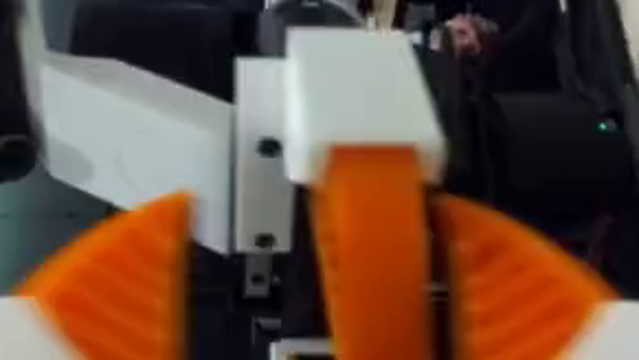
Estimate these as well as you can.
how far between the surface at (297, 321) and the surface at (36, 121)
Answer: about 132mm
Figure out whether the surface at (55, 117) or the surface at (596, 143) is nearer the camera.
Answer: the surface at (55, 117)
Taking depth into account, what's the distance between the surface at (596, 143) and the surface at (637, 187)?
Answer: about 29mm
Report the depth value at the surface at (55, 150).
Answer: about 319mm
